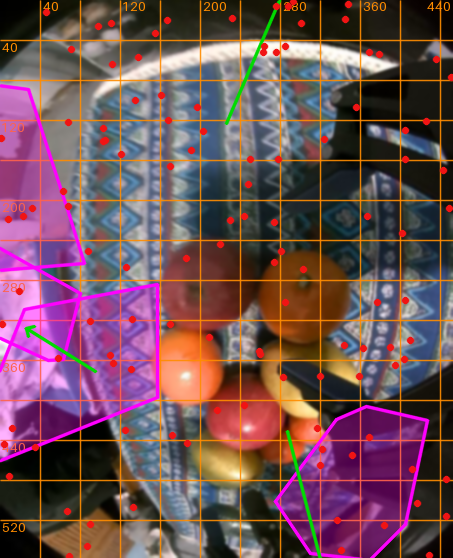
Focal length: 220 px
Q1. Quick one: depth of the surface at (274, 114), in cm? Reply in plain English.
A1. Somewhere near 13.6 cm.

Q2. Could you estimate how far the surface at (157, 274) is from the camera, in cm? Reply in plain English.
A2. Maybe 19.5 cm.

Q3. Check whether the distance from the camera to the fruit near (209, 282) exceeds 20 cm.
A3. no

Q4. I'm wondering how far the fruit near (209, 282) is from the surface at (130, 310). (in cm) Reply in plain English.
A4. About 11.8 cm.

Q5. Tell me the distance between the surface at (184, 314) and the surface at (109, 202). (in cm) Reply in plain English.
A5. Close to 14.6 cm.

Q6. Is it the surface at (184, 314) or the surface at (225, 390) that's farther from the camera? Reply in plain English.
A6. The farther one is the surface at (225, 390).

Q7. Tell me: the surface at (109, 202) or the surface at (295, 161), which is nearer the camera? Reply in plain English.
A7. The closer one is the surface at (295, 161).

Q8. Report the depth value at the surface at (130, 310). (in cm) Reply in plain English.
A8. 20.4 cm or so.

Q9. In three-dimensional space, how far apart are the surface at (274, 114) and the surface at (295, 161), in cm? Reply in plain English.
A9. Best guess: 4.9 cm.

